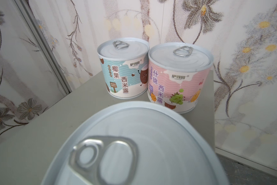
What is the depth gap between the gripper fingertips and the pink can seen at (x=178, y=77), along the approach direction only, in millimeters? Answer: ~40 millimeters
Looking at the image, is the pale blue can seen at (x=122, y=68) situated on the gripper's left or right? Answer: left
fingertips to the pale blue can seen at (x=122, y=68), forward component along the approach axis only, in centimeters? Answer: ~6.7 centimeters
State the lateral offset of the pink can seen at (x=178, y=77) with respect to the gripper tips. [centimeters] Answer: 4.4 centimeters right
